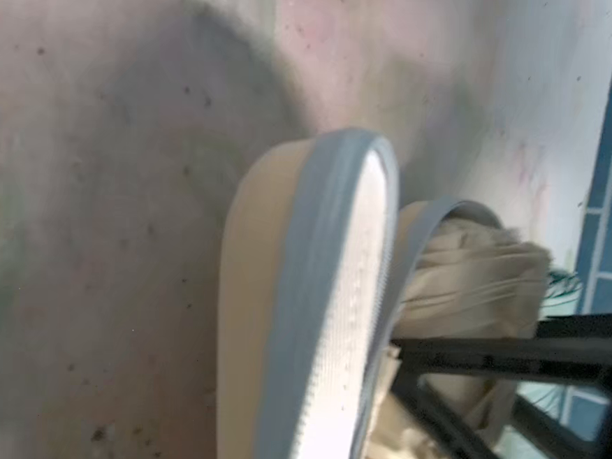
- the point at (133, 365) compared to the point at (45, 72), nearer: point at (45, 72)
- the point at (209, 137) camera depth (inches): 4
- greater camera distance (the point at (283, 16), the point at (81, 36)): point at (283, 16)
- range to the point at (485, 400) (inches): 6
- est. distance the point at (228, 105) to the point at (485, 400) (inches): 5
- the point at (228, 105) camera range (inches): 4
